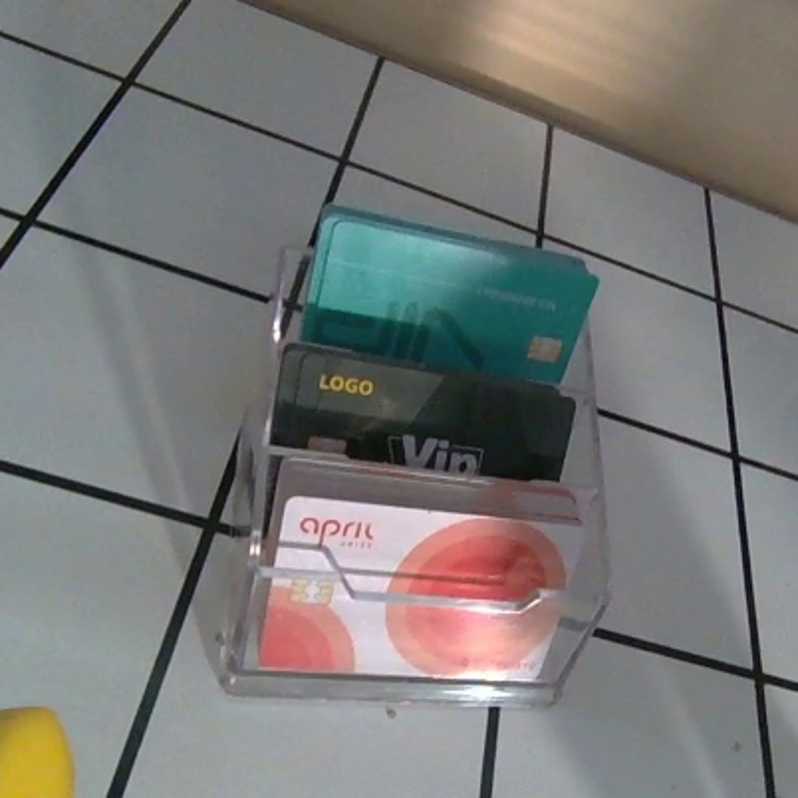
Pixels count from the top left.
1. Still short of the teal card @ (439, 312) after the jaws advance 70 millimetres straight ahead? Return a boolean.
True
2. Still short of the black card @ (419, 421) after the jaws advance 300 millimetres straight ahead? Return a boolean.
False
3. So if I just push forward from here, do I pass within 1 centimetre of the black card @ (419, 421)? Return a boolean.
False
